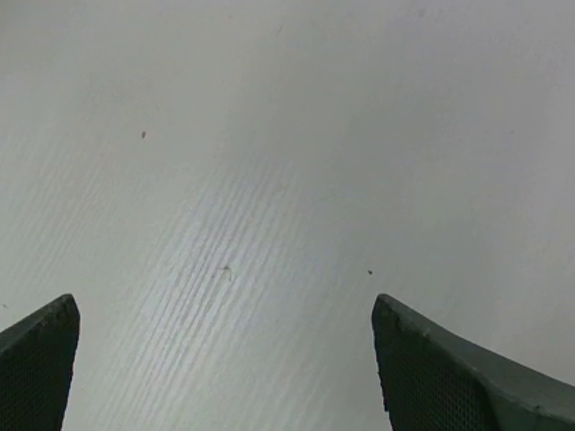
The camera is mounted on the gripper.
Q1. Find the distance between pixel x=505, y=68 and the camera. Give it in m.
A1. Close to 0.254 m.

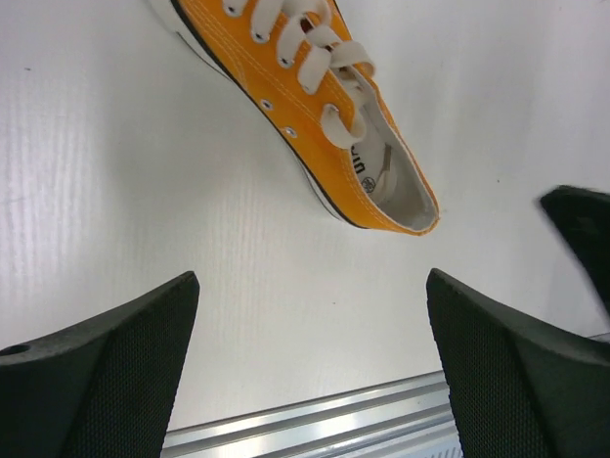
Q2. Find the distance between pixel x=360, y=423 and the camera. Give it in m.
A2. Close to 0.357 m.

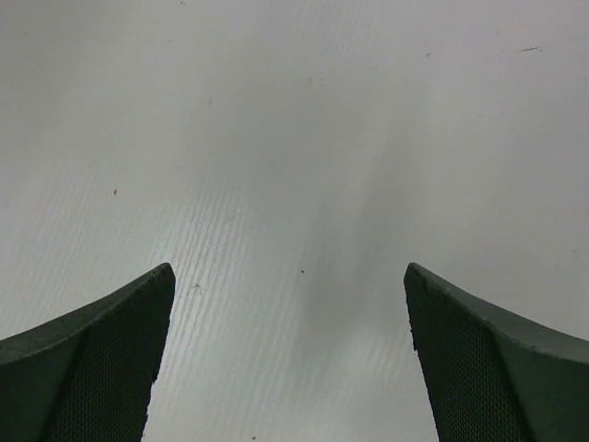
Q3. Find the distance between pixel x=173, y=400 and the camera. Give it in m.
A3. Close to 0.252 m.

